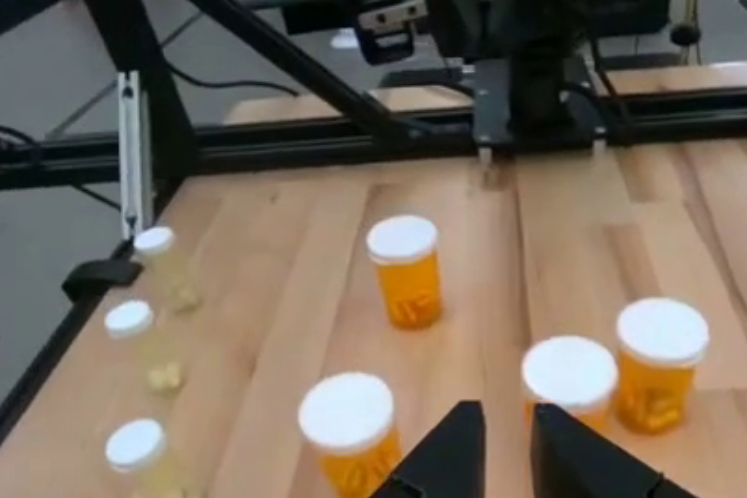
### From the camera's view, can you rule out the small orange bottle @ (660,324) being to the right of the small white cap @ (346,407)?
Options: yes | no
no

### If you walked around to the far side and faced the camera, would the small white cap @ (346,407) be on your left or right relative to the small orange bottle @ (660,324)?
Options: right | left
right

